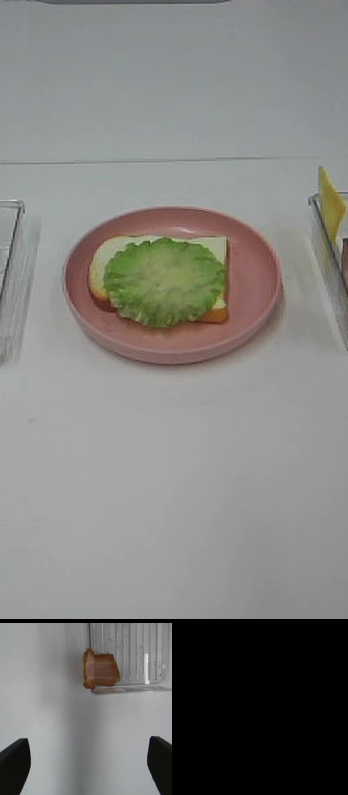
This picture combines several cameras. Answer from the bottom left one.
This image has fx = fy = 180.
Let me know the depth of the bacon near x=100, y=670.
27.5 cm
How much should the claw move across and up or down to aim at the bacon near x=100, y=670?
right by 2.1 cm, up by 2.0 cm
